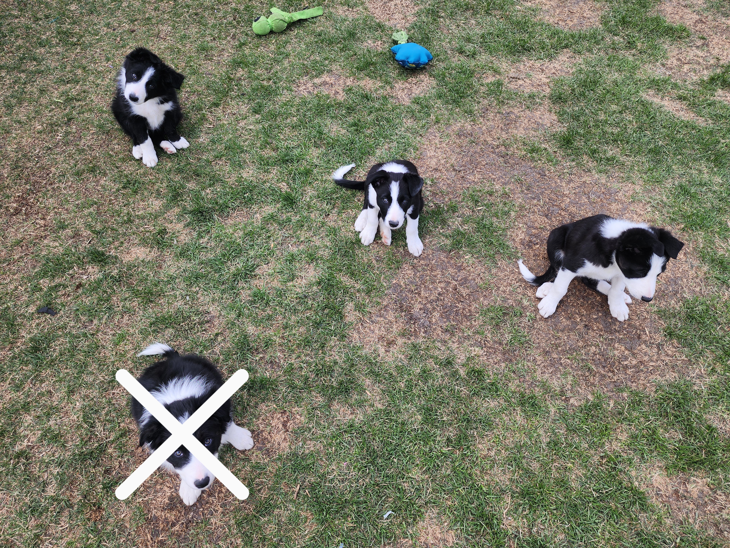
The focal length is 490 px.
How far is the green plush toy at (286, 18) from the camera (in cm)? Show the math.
Edges: (253, 23), (323, 12)
Physical span ≈ 29.6 cm
Span in the image = √((323 - 253)² + (23 - 12)²) = 71 px
Distance = focal length × physical span / span in the image = 490 × 29.6 / 71 = 204.3 cm
